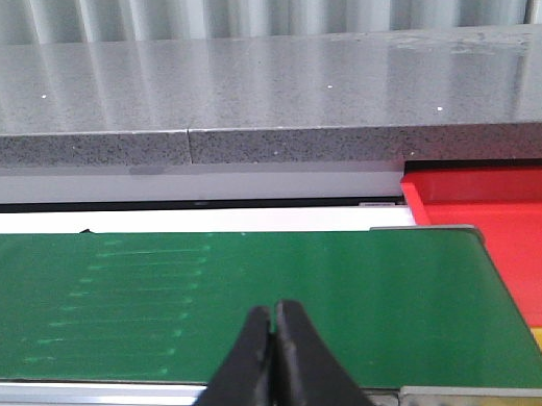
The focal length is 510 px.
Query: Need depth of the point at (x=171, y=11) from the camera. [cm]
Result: 102.6 cm
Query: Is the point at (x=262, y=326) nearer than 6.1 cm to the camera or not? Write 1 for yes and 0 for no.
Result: 0
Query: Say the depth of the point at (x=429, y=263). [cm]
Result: 33.0 cm
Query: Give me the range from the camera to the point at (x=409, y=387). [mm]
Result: 237 mm
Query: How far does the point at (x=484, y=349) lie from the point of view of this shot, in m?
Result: 0.258 m
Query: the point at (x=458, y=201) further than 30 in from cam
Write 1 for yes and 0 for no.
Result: 0
